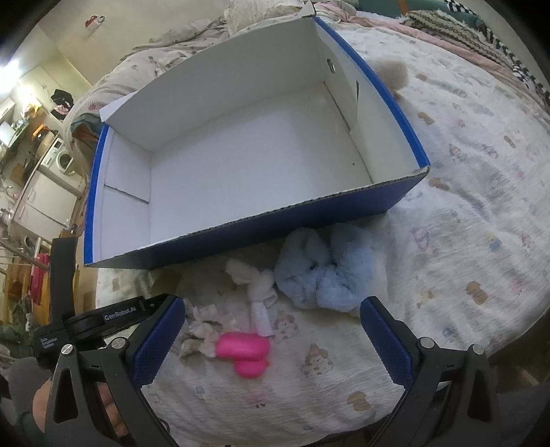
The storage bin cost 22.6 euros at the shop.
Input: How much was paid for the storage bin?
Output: The storage bin cost 22.6 euros.
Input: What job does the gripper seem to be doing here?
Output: It seems to be picking up toys from the bed, probably to put them away.
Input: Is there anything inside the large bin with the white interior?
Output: No, it's empty
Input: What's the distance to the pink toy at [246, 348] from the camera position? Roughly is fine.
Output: 160 millimeters.
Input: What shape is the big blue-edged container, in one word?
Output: Rectangular
